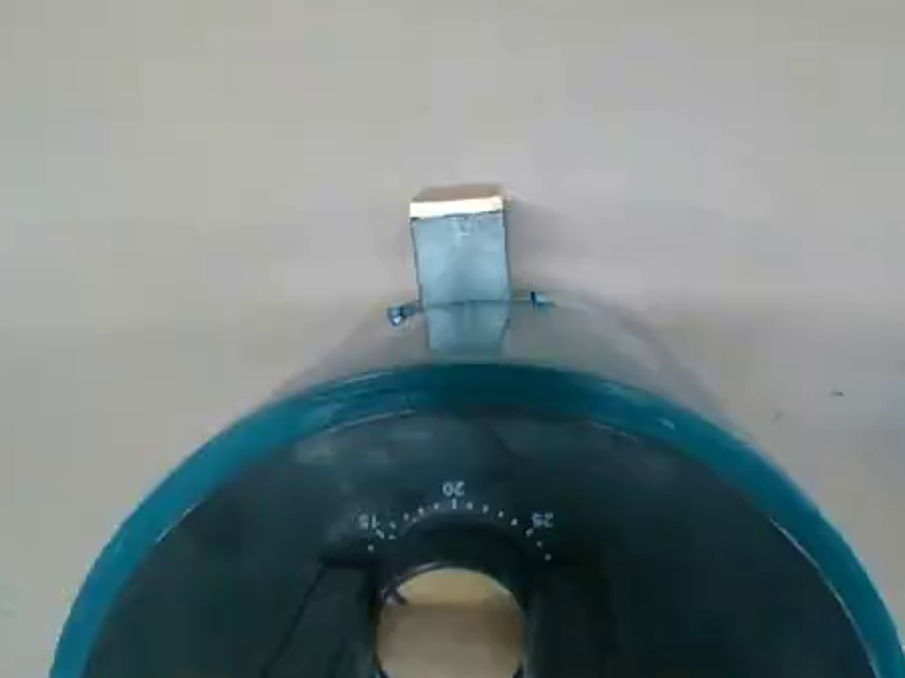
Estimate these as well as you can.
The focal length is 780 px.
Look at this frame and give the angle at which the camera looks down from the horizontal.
81°
